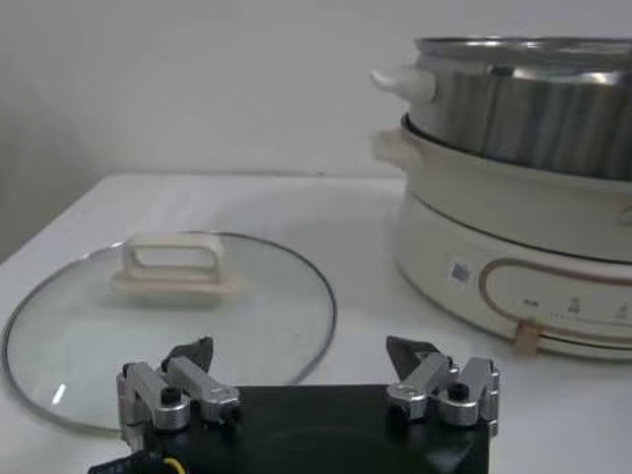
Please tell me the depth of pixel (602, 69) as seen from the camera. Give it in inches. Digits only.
10.3
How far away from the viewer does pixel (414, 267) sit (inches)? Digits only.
16.3
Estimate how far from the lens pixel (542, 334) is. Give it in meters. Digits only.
0.336
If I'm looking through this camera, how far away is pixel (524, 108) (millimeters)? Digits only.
290
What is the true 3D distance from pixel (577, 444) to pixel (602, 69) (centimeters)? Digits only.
22.7
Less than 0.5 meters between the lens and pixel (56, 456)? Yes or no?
Yes.
